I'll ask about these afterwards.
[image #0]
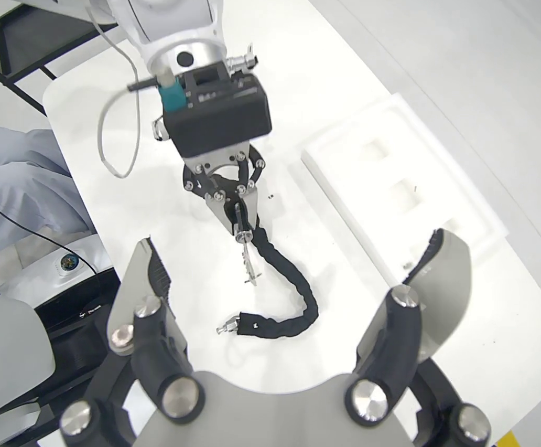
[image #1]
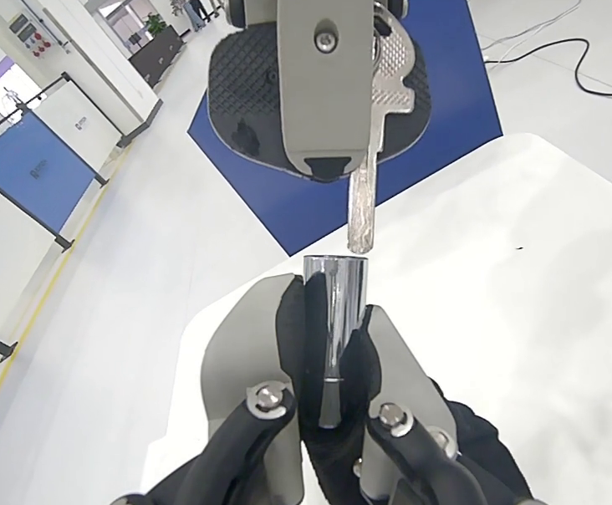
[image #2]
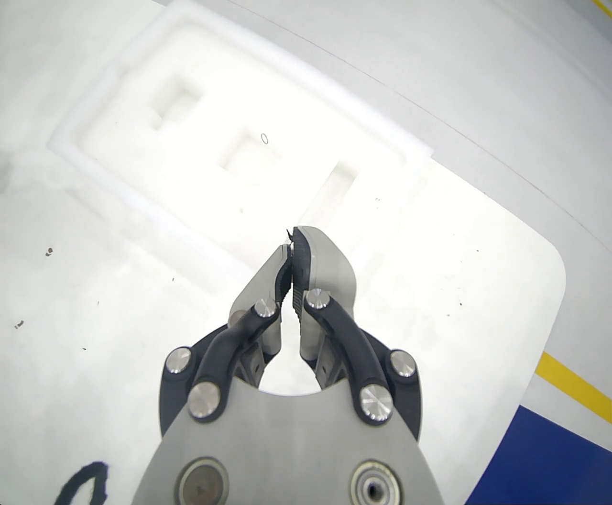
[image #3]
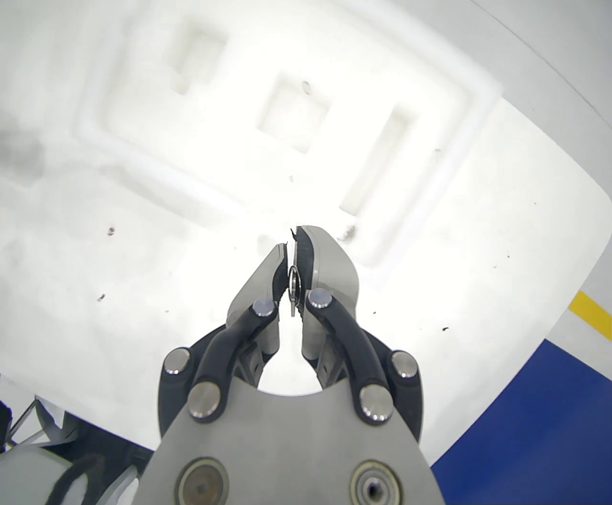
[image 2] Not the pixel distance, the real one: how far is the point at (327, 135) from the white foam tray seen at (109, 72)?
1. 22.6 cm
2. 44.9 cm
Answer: 1
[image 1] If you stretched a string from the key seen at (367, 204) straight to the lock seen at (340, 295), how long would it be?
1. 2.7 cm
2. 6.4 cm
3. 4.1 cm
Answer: 1
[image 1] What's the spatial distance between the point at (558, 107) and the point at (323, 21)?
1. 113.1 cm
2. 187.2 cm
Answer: 2
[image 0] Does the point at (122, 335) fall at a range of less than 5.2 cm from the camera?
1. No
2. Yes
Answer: 1
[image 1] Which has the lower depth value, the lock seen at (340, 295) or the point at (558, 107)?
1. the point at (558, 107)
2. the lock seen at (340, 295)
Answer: 2
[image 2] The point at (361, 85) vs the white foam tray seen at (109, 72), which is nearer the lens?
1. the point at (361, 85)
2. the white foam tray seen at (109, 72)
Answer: 2
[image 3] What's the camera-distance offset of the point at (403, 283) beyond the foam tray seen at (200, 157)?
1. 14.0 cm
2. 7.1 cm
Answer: 2
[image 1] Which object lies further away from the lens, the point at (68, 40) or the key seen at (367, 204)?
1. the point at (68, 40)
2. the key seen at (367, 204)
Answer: 1
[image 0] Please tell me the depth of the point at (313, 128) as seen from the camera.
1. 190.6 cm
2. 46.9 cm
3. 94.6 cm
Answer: 2
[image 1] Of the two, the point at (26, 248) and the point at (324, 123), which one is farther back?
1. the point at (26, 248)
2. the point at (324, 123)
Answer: 1
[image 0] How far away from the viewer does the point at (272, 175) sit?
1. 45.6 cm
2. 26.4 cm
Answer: 1
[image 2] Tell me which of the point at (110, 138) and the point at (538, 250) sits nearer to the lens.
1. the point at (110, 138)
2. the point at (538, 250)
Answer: 1
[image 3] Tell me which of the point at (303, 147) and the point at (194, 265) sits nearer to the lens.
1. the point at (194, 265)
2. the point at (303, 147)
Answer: 2
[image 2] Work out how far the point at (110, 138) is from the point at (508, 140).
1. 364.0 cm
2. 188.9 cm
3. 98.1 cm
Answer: 3
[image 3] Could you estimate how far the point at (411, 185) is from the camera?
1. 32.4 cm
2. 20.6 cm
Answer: 2
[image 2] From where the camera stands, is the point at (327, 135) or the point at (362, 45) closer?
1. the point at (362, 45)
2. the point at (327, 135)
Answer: 2
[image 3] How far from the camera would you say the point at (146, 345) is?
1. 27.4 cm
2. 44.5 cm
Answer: 1
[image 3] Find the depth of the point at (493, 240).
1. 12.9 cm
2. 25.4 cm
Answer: 2
